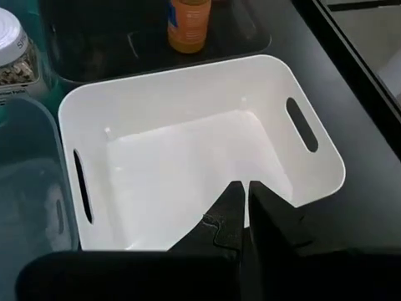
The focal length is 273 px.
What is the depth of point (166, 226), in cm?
24.6
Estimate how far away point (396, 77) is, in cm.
135.2
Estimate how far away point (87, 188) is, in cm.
19.8
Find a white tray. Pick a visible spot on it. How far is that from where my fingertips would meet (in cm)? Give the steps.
Where the fingertips would meet: at (252, 195), depth ≈ 10.9 cm
White tray: at (201, 143), depth ≈ 28.8 cm
Forward = object depth - fingertip depth = 28.8 - 10.9 = 17.9 cm
Right of the fingertips ≈ -3.6 cm
Down from the fingertips ≈ -2.4 cm
Total distance = √(forward² + right² + down²) = √(17.9² + (-3.6)² + (-2.4)²) = 18.4 cm
